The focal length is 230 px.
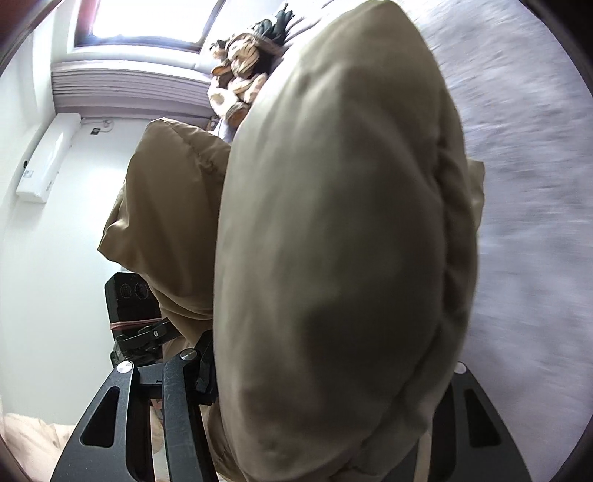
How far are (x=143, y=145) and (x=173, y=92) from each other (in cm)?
207.5

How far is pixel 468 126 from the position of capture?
0.120 m

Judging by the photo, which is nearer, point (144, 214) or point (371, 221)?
point (371, 221)

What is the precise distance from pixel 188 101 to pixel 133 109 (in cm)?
52.5

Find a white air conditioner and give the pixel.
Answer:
(48, 159)

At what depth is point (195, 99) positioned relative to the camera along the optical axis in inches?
61.48

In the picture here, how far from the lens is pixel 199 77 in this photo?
1.348m

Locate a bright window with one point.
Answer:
[145, 22]

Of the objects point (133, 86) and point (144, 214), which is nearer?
point (144, 214)

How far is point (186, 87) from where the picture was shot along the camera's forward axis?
139.4 cm

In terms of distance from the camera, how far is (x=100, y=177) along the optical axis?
4.046ft

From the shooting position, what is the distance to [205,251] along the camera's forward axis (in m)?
0.111

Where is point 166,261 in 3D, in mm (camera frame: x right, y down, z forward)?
(-65, 4, 107)

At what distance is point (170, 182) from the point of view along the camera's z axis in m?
0.100

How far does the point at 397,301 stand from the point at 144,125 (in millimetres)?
2309

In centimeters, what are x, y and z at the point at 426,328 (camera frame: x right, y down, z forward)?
(3.4, 1.9, 4.8)

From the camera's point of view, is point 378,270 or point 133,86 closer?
point 378,270

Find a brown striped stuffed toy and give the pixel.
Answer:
[241,85]

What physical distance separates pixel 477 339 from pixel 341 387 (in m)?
0.121

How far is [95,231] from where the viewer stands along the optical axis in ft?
3.807
